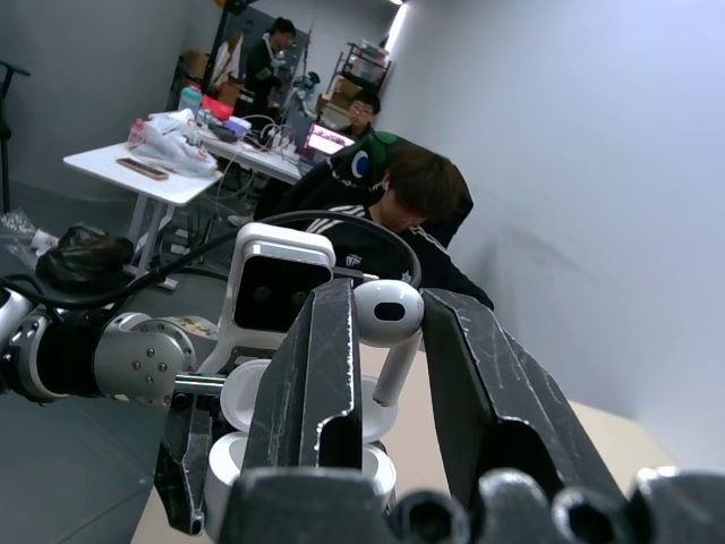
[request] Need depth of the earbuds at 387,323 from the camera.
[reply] About 9.2 centimeters
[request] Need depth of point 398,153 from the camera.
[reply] About 121.4 centimeters
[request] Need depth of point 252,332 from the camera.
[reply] About 20.4 centimeters
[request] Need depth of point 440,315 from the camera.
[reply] About 8.4 centimeters
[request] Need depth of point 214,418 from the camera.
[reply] About 17.2 centimeters
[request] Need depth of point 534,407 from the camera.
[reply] About 6.1 centimeters
